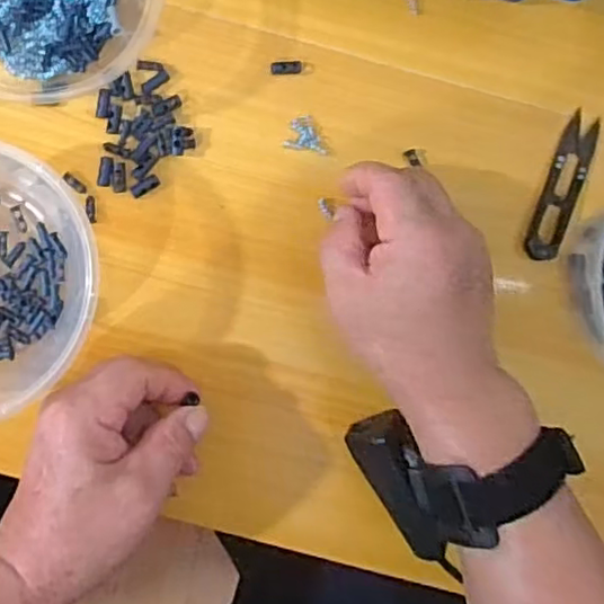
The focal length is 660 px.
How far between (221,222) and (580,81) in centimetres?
25.1

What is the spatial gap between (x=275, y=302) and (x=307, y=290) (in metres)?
0.020

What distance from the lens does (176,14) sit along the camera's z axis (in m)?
0.387

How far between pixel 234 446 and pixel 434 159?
21.6cm

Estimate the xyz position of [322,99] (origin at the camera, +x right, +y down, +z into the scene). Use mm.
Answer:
(13, -129, 423)

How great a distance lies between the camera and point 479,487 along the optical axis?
0.370m

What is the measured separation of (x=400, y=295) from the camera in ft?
1.186

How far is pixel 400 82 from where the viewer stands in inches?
17.23

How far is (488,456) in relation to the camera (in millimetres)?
368

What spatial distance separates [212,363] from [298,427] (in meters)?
0.061

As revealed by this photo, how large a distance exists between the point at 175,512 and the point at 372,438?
11.9 centimetres

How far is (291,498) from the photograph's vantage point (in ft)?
1.425

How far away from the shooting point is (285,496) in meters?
0.434

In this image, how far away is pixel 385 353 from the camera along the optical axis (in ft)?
1.225

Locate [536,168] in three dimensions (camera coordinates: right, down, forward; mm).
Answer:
(142, -90, 465)

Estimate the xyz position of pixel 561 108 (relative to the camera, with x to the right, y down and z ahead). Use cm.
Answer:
(16.3, -13.1, 47.2)

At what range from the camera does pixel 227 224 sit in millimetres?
409

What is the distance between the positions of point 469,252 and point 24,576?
26.0cm
